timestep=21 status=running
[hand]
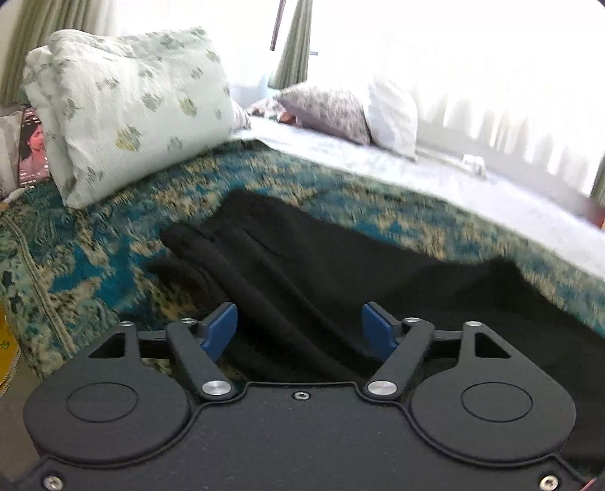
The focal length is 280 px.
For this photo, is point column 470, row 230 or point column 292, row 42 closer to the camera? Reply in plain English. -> In the comparison between point column 470, row 230 and point column 292, row 42, the closer to the camera is point column 470, row 230.
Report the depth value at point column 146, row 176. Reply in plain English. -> As far as I can tell, point column 146, row 176 is 39.9 centimetres from the camera.
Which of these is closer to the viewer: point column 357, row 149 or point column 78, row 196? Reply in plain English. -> Out of point column 357, row 149 and point column 78, row 196, closest to the camera is point column 78, row 196.
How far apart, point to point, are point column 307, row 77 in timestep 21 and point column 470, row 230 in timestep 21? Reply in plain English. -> The 3D distance between point column 307, row 77 in timestep 21 and point column 470, row 230 in timestep 21 comes to 149.6 centimetres.
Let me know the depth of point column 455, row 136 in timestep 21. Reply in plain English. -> The distance between the lens and point column 455, row 136 in timestep 21 is 136.4 centimetres.
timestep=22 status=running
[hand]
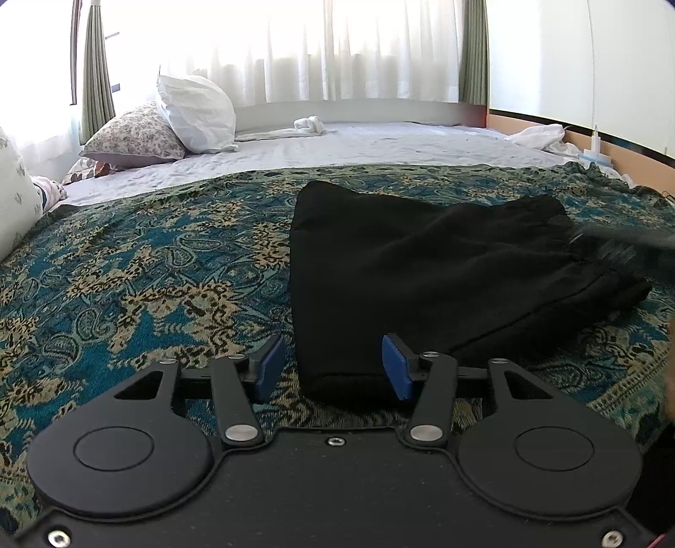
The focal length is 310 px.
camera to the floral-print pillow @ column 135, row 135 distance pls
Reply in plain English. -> From the lens, the floral-print pillow @ column 135, row 135 is about 85.4 centimetres away.
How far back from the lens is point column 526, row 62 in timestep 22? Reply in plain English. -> The distance from the camera to point column 526, row 62 in timestep 22 is 107.2 centimetres.
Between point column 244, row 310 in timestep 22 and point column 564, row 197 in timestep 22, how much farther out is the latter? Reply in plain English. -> Point column 564, row 197 in timestep 22 sits deeper in the scene than point column 244, row 310 in timestep 22, by 23.6 centimetres.
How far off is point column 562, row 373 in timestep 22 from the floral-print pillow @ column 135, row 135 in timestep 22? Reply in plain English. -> Between the floral-print pillow @ column 135, row 135 in timestep 22 and point column 562, row 373 in timestep 22, the distance is 120.8 centimetres.
